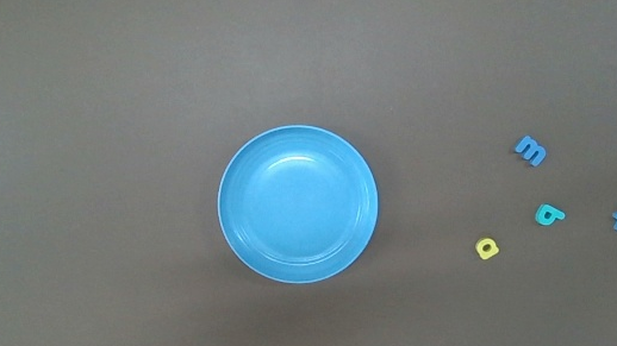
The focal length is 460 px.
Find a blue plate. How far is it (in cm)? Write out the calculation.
Location: (299, 190)
Opposite edges: (218, 204), (376, 204)
Span in the image = 376 - 218 = 158 px
Real span: about 19.6 cm
Depth = focal length * real span / span in the image = 460 * 19.6 / 158 = 57.1 cm
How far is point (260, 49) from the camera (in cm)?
56.8
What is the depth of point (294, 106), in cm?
57.7
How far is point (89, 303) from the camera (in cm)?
61.9
